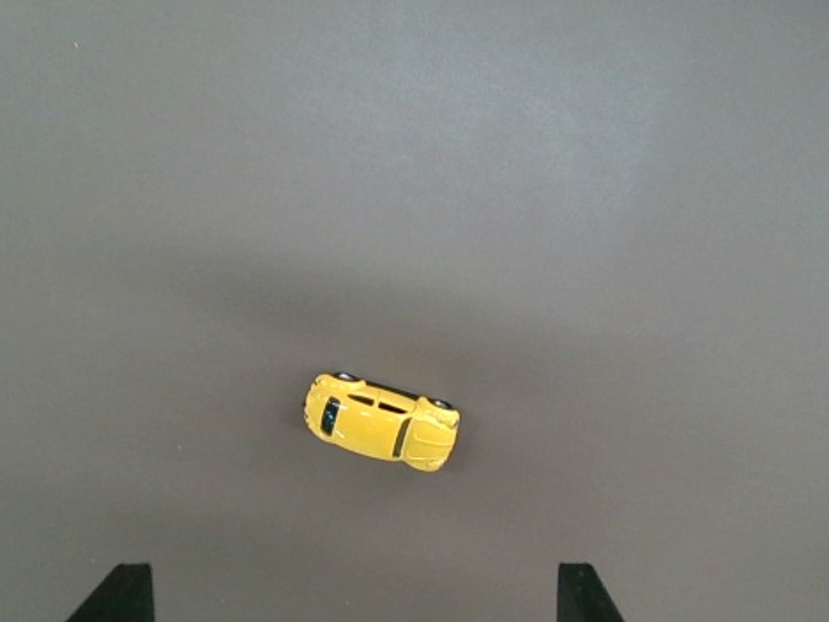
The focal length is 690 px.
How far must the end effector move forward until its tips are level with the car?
28.5 centimetres
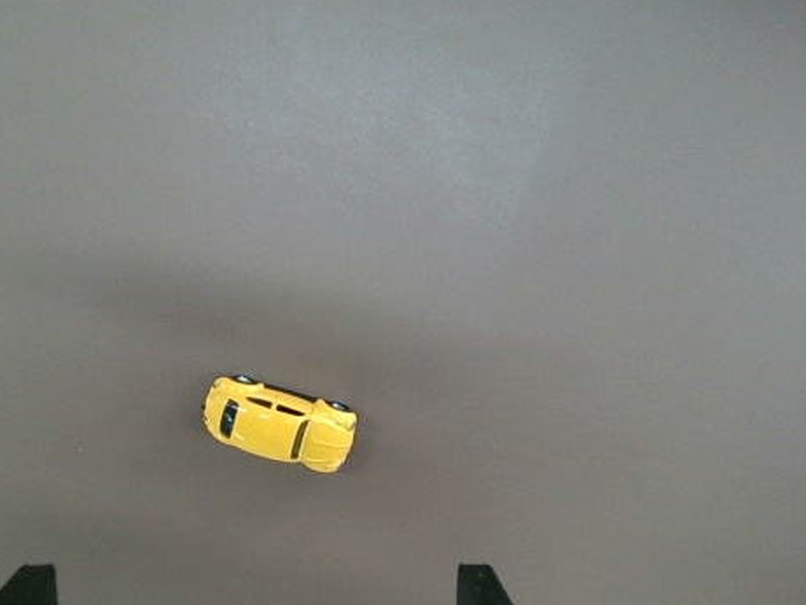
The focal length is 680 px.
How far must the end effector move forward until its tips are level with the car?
28.6 centimetres
